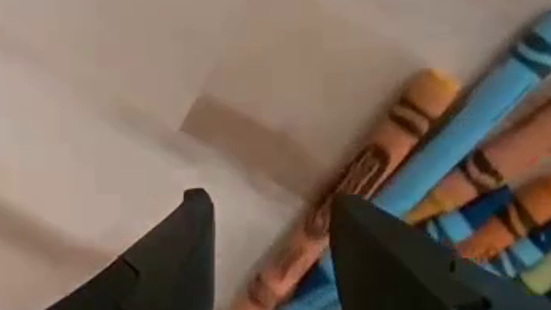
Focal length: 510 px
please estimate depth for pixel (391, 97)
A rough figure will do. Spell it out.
twelve centimetres
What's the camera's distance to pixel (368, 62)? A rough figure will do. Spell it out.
twelve centimetres
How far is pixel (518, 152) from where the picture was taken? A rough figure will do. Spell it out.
twelve centimetres
